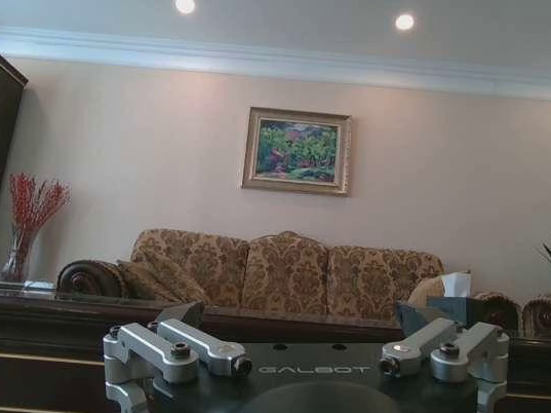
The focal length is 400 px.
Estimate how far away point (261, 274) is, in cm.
255.3
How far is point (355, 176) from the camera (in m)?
3.026
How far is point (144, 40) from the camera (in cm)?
317.7
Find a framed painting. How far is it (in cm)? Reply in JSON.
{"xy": [298, 149], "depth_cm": 305.5}
